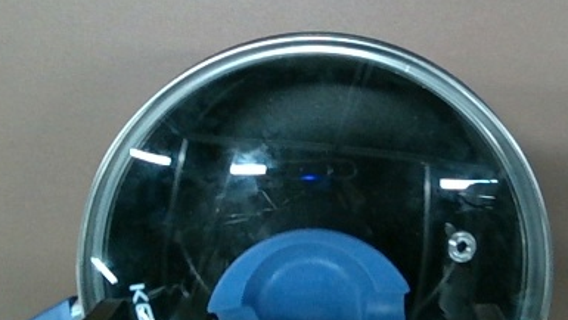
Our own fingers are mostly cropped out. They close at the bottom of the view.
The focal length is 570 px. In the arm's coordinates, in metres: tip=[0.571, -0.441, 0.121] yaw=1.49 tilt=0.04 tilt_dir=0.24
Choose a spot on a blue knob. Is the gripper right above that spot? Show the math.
Blue knob: pixel (307, 305)
Spot straight below the gripper: (300, 313)
Offset right in the image ≈ 0.002 m
Offset up in the image ≈ 0.004 m
Image right, in the arm's axes = (cos(yaw), sin(yaw)) = (cos(1.49), sin(1.49)) = (0.081, 0.997)
Image up, in the arm's axes = (-sin(yaw), cos(yaw)) = (-0.997, 0.081)
Move = offset right × image right + offset up × image up = 0.002 × (0.081, 0.997) + 0.004 × (-0.997, 0.081) = (-0.004, 0.002) m
Goal = tip + move = (0.571, -0.441) + (-0.004, 0.002) = (0.567, -0.439) m
Length of the move = √((-0.004)² + 0.002²) = 0.004 m
Lined up (within 0.02 m)? 0.004 < 0.02, so yes
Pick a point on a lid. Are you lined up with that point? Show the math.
Lid: pixel (340, 134)
Spot straight below the gripper: (300, 313)
Offset right in the image ≈ 0.012 m
Offset up in the image ≈ 0.044 m
Image right, in the arm's axes = (cos(yaw), sin(yaw)) = (cos(1.49), sin(1.49)) = (0.081, 0.997)
Image up, in the arm's axes = (-sin(yaw), cos(yaw)) = (-0.997, 0.081)
Move = offset right × image right + offset up × image up = 0.012 × (0.081, 0.997) + 0.044 × (-0.997, 0.081) = (-0.043, 0.016) m
Goal = tip + move = (0.571, -0.441) + (-0.043, 0.016) = (0.528, -0.425) m
Length of the move = √((-0.043)² + 0.016²) = 0.046 m
Lined up (within 0.02 m)? 0.046 ≥ 0.02, so no
